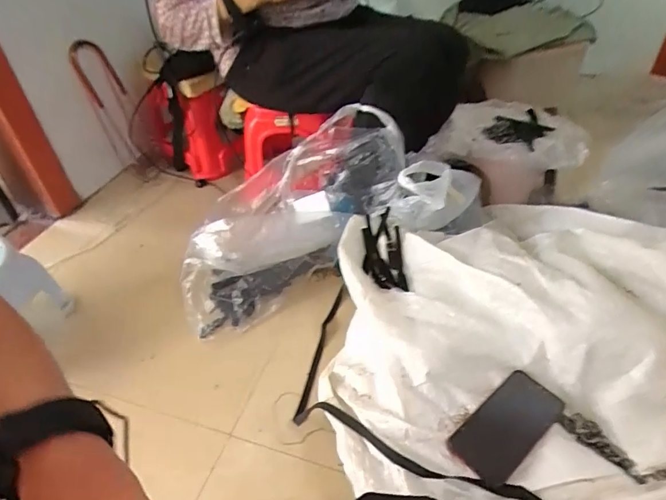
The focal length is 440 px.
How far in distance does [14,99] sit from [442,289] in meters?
1.067

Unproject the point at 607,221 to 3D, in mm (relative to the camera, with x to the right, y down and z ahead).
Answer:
(530, -56, 854)

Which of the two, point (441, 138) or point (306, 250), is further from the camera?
point (441, 138)

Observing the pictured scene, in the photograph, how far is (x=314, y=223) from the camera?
0.931m

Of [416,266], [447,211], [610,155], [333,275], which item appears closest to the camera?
[416,266]

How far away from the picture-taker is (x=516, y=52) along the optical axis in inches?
55.79

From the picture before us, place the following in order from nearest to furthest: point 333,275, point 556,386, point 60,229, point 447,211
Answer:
point 556,386 < point 447,211 < point 333,275 < point 60,229

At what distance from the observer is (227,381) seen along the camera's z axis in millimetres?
824

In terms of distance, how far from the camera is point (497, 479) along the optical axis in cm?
52.1

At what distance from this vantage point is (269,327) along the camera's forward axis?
0.911 m

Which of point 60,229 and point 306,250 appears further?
point 60,229

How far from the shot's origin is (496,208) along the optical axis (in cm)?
105.0

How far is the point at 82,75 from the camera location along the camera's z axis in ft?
4.185

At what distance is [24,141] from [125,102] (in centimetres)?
31.3

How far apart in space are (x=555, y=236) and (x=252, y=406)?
626 millimetres

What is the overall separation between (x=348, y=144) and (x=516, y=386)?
1.734ft

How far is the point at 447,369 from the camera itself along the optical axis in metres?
0.621

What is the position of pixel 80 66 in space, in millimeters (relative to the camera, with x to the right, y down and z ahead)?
(-712, -518, 1250)

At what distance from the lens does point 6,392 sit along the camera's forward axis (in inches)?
9.39

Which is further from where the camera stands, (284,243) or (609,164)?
(609,164)

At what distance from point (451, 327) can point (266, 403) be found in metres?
0.354

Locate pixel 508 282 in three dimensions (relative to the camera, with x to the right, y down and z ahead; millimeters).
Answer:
(266, 49, 673)

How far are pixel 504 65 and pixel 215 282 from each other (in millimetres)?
1122
